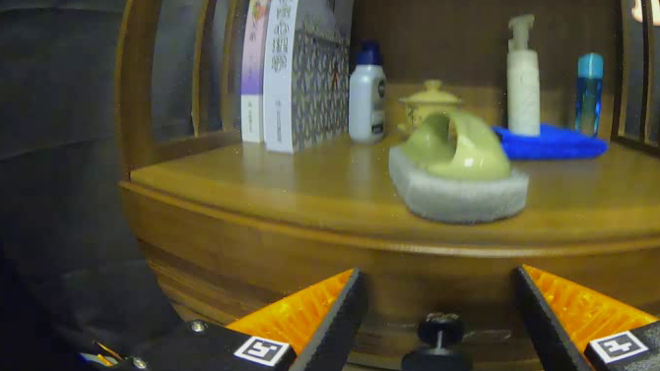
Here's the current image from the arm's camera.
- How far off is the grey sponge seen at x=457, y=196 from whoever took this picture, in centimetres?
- 16.1 centimetres
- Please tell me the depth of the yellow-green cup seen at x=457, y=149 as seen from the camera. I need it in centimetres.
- 17.2 centimetres
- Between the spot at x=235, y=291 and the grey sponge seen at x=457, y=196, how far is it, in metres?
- 0.158 metres
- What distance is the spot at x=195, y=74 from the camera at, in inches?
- 12.6 inches
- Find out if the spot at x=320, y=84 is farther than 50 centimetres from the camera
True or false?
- false
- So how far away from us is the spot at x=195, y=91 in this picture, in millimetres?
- 326 millimetres
